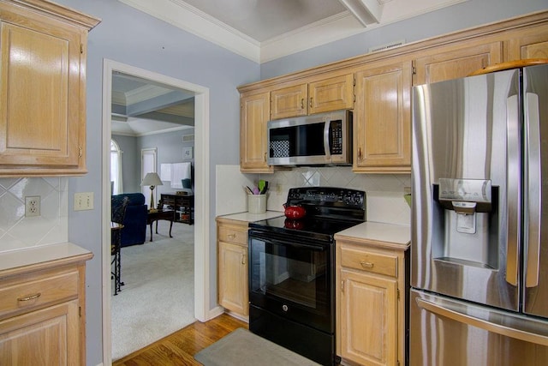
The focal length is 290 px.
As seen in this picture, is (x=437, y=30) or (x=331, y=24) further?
(x=331, y=24)

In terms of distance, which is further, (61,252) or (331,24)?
(331,24)

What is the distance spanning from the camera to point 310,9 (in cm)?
259

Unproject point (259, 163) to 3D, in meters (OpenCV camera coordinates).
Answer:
(-0.14, -0.19, 2.87)

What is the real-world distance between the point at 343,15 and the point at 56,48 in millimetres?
2249

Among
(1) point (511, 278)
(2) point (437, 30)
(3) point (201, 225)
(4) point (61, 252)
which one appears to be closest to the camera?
(1) point (511, 278)

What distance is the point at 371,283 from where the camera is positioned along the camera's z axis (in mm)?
1864

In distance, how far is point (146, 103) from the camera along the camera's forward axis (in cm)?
518

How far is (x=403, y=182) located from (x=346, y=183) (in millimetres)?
489

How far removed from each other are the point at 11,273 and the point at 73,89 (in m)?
0.98

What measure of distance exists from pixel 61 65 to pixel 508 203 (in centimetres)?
230

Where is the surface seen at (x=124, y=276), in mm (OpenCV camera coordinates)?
(-1962, 1225, 3818)

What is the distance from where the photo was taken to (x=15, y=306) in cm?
133

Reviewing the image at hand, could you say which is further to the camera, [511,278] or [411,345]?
[411,345]

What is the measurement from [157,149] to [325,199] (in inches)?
296

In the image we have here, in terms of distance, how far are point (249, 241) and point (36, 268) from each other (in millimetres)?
1440

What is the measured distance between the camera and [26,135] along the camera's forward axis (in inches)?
58.1

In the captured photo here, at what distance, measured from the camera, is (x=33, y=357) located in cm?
139

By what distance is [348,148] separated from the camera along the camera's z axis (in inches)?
89.3

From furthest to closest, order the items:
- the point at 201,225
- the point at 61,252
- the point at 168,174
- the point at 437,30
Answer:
the point at 168,174 → the point at 201,225 → the point at 437,30 → the point at 61,252

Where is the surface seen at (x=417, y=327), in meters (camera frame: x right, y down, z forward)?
(0.77, 0.78, 1.57)

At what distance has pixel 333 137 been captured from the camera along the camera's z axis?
2297 mm

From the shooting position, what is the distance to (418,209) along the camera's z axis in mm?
1518
